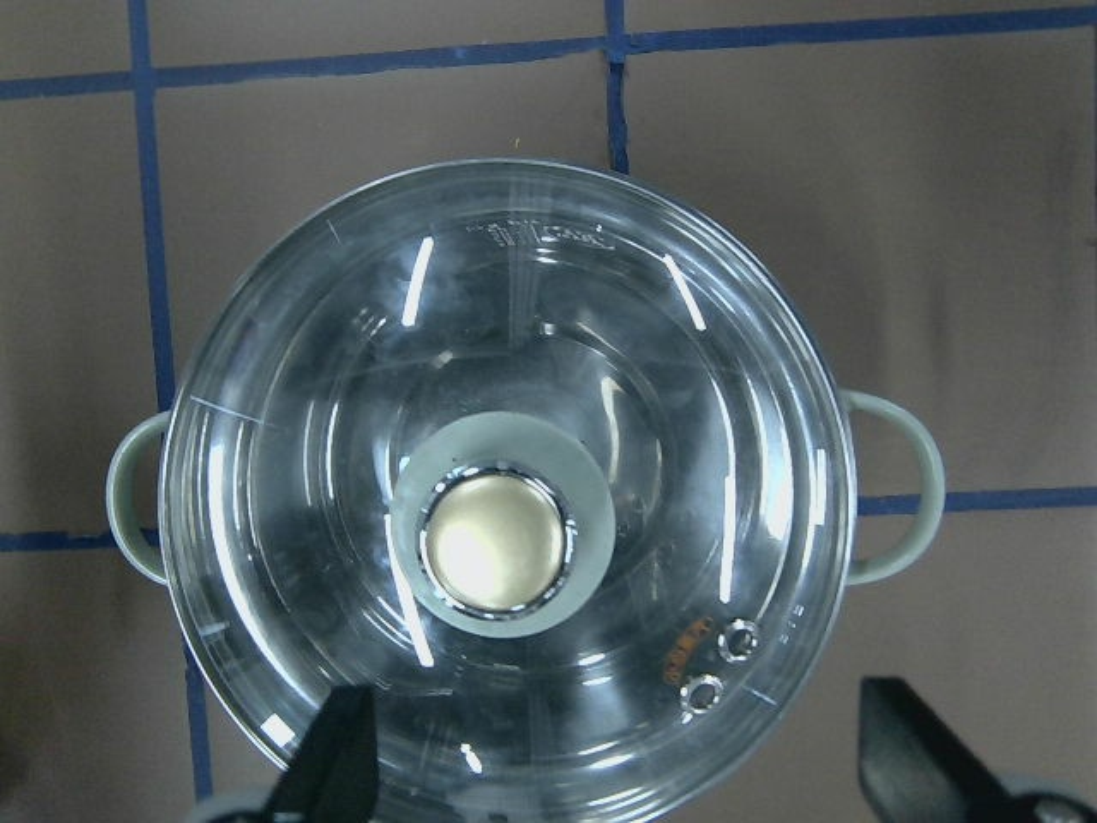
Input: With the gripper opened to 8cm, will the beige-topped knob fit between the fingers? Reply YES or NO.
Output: YES
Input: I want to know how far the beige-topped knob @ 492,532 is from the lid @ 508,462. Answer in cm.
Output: 2.1
